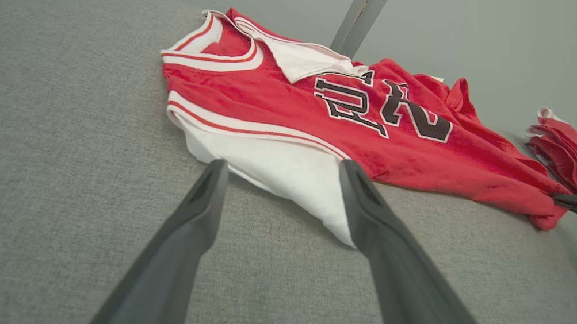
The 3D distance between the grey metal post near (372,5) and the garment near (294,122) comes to 57.6 cm.
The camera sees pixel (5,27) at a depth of 19.4 cm.
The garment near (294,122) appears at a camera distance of 23.2 cm.
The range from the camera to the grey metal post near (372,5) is 65.7 cm.
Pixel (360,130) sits 26.3 cm from the camera.
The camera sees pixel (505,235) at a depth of 26.2 cm.
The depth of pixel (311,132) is 23.3 cm.
